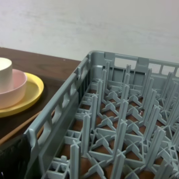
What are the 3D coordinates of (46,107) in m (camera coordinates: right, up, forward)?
(-0.058, -0.025, 0.230)

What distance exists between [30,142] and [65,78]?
12.94 inches

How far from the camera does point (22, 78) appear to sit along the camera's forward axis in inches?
16.01

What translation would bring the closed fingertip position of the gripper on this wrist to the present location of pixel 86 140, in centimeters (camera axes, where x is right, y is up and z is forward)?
(-1.4, -4.6, 16.1)

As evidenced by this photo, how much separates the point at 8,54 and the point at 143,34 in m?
0.505

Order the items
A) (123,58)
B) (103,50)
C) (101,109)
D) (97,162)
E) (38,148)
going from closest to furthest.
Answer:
(38,148) → (97,162) → (101,109) → (123,58) → (103,50)

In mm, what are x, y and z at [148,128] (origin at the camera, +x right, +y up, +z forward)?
(109, -72, 286)

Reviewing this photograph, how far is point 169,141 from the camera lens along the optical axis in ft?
0.953

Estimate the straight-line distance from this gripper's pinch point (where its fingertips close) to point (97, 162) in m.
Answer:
0.187

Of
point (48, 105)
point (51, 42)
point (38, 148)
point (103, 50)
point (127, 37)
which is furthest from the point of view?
point (51, 42)

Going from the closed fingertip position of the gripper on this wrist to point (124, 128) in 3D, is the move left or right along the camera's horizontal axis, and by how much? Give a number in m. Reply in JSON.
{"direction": "right", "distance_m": 0.041}

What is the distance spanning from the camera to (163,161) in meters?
0.244

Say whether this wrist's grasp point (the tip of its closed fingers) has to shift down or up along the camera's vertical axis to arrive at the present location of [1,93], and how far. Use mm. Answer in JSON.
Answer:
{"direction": "up", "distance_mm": 27}

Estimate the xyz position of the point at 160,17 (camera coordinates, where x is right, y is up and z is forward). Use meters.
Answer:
(0.223, 0.227, 0.481)

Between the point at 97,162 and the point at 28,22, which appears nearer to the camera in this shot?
the point at 97,162

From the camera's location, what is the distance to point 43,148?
225 mm

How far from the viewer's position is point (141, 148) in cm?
27.9

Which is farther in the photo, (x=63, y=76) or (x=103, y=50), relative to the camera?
(x=103, y=50)

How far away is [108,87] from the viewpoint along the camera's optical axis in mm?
453

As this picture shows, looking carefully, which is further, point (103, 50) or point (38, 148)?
point (103, 50)

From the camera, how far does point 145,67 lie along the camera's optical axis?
0.430m

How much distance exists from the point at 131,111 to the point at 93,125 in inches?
4.26

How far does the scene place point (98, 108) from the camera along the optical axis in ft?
1.165

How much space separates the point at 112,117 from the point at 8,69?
0.763 feet

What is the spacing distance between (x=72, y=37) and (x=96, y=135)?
1.343ft

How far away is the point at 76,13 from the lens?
552 mm

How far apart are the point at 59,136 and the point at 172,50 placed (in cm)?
46.0
